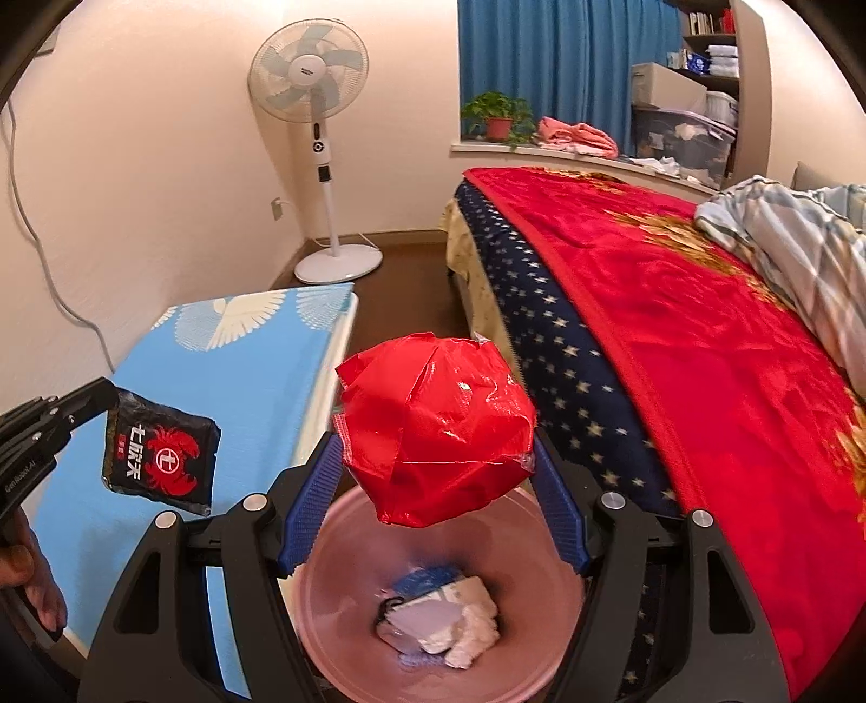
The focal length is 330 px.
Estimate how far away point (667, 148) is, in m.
1.398
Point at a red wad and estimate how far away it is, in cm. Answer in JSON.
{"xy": [433, 428], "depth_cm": 11.2}
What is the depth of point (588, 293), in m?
0.308
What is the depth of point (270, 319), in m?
0.519
